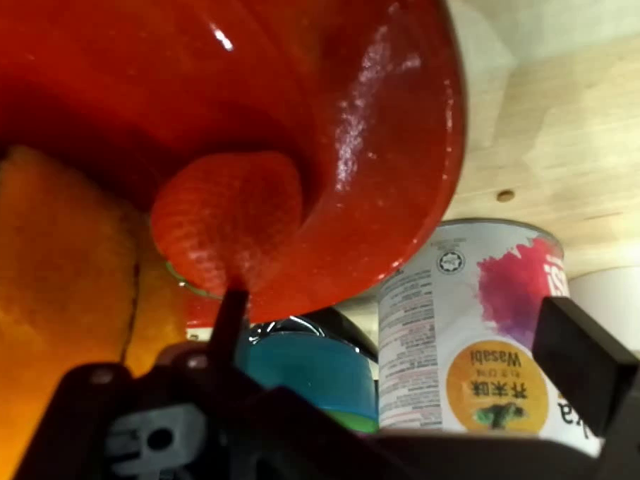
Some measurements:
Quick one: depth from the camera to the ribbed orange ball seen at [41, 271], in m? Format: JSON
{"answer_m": 0.139}
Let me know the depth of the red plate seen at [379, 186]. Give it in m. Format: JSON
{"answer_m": 0.154}
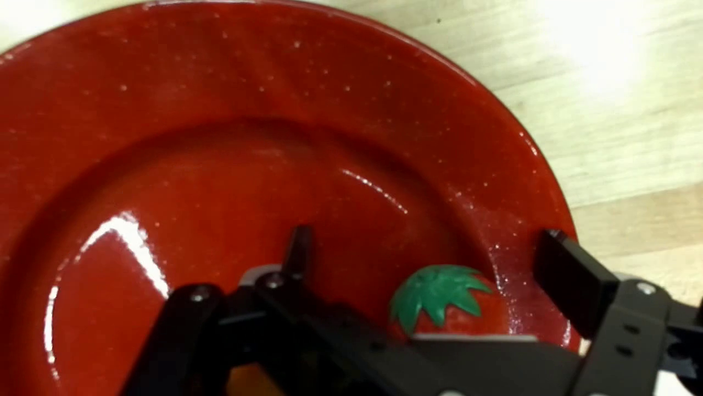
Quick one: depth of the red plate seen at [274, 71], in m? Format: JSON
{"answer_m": 0.133}
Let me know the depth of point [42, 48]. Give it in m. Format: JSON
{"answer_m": 0.120}
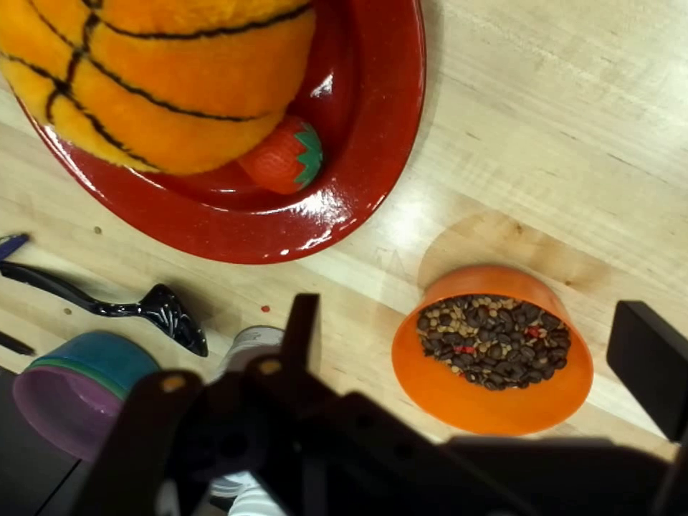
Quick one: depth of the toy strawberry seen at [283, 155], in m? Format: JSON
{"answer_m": 0.278}
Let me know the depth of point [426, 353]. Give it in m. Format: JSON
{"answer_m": 0.345}
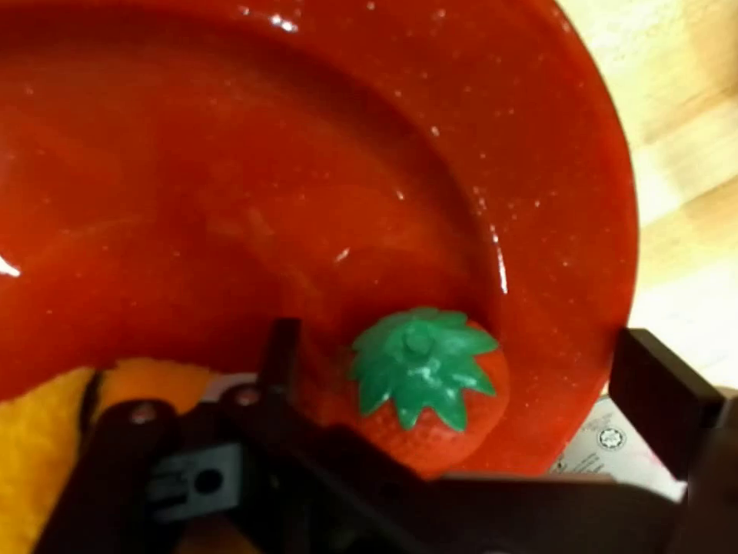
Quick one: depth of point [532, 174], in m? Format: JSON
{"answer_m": 0.140}
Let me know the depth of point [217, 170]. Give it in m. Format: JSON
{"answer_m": 0.134}
